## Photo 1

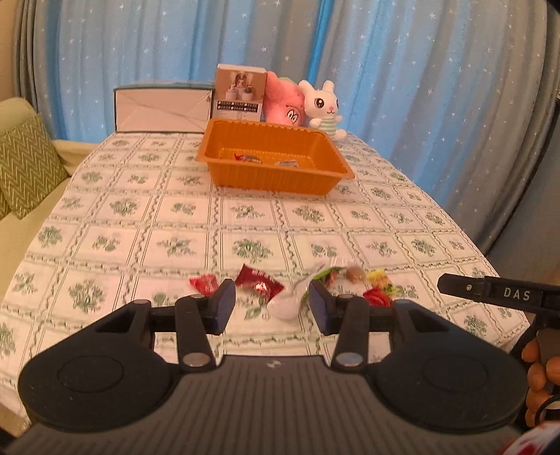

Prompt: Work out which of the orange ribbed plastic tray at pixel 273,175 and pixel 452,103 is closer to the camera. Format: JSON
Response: {"estimate": "orange ribbed plastic tray at pixel 273,175"}

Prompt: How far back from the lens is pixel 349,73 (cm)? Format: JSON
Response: {"estimate_cm": 80.0}

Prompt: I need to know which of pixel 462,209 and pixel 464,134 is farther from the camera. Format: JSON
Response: {"estimate": "pixel 462,209"}

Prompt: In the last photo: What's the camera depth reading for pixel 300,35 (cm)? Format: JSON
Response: {"estimate_cm": 71.5}

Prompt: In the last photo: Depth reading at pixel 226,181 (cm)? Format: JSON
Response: {"estimate_cm": 45.2}

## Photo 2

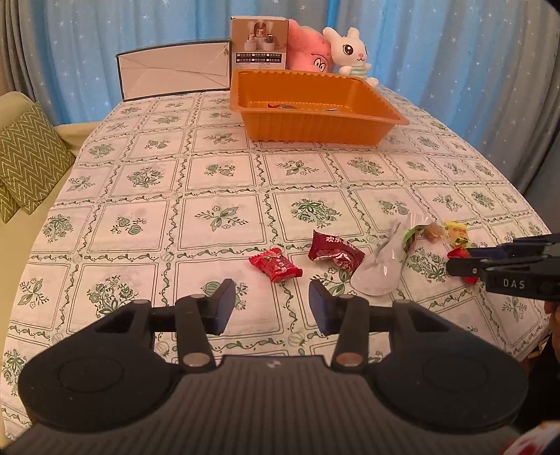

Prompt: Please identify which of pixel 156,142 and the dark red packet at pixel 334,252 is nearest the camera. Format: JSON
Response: {"estimate": "dark red packet at pixel 334,252"}

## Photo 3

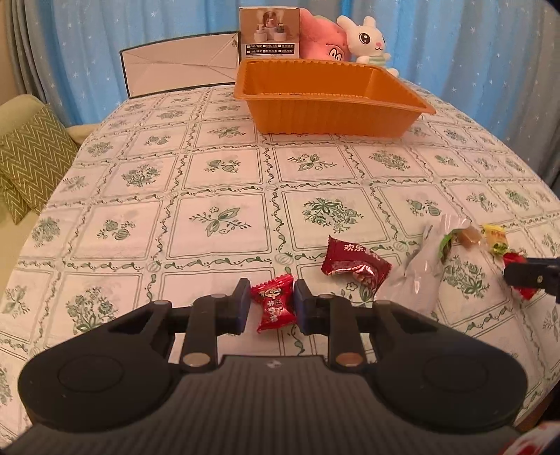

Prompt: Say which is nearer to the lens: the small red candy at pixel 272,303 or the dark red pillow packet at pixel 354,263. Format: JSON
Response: {"estimate": "small red candy"}

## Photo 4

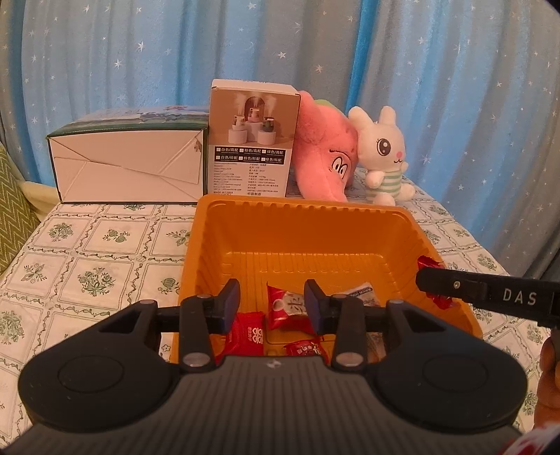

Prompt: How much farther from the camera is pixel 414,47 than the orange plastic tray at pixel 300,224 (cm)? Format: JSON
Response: {"estimate_cm": 15.2}

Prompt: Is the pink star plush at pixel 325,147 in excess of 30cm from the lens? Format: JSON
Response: {"estimate": true}

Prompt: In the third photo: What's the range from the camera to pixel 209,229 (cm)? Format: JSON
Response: {"estimate_cm": 21.9}

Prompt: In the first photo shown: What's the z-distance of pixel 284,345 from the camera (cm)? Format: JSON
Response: {"estimate_cm": 24.4}

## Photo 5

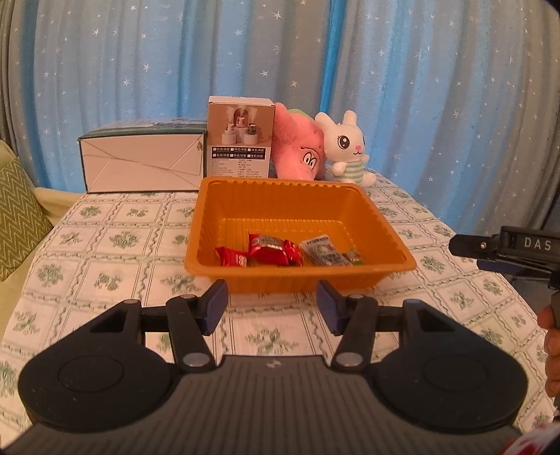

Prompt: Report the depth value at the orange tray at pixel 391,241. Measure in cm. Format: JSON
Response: {"estimate_cm": 33.5}

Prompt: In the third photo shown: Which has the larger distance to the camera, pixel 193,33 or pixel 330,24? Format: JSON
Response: {"estimate": "pixel 193,33"}

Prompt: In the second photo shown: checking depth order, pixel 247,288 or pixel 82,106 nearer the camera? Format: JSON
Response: {"estimate": "pixel 247,288"}

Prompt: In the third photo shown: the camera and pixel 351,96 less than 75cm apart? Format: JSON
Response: {"estimate": true}

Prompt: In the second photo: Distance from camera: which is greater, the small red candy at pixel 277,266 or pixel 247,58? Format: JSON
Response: {"estimate": "pixel 247,58"}

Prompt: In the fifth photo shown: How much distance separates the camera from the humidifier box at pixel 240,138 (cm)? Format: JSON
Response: {"estimate_cm": 50.9}

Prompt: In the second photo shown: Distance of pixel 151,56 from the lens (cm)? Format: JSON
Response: {"estimate_cm": 46.7}

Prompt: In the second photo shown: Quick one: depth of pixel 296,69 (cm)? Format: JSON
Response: {"estimate_cm": 58.0}

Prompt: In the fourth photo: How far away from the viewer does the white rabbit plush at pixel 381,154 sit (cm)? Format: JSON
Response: {"estimate_cm": 40.9}

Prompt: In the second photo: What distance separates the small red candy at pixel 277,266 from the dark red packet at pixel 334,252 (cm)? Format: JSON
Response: {"estimate_cm": 5.4}

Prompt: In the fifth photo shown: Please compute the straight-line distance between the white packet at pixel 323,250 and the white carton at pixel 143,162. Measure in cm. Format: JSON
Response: {"estimate_cm": 38.2}

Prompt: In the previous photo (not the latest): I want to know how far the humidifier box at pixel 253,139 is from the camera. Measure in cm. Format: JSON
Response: {"estimate_cm": 38.8}

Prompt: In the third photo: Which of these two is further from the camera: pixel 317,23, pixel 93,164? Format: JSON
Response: {"estimate": "pixel 317,23"}

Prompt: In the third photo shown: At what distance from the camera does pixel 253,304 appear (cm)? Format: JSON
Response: {"estimate_cm": 16.3}

